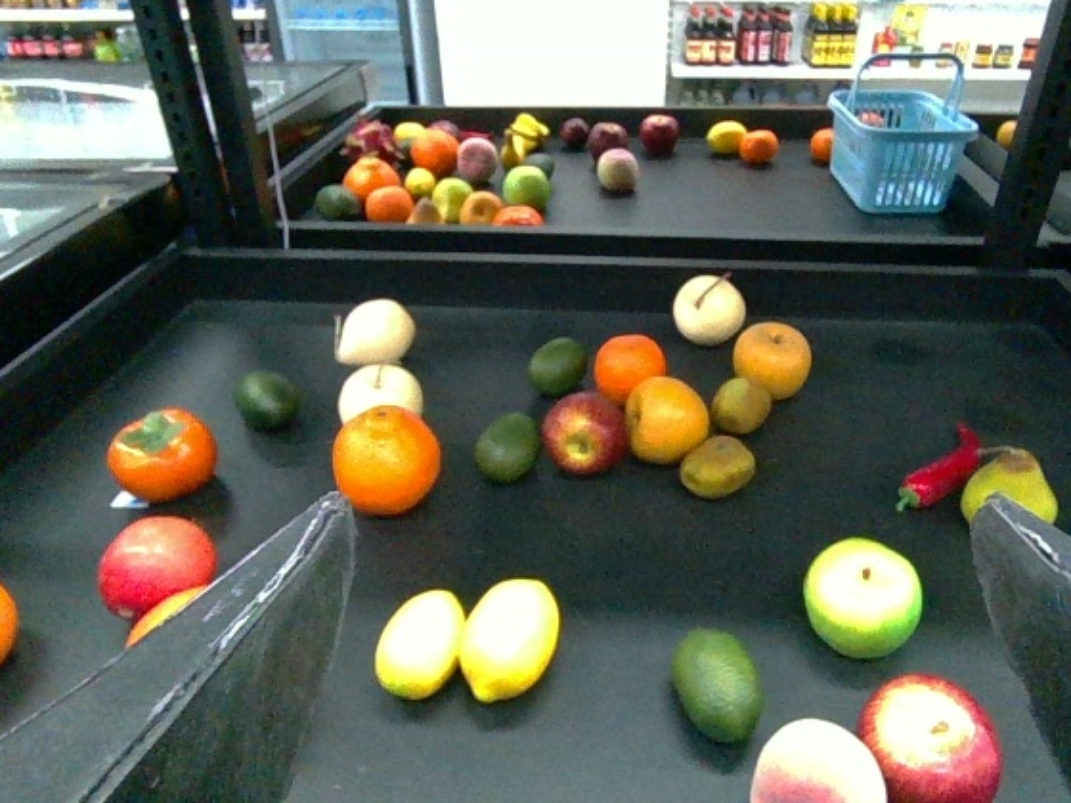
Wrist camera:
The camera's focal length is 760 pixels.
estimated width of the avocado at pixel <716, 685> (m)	0.056
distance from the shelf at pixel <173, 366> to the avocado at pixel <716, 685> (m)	0.737
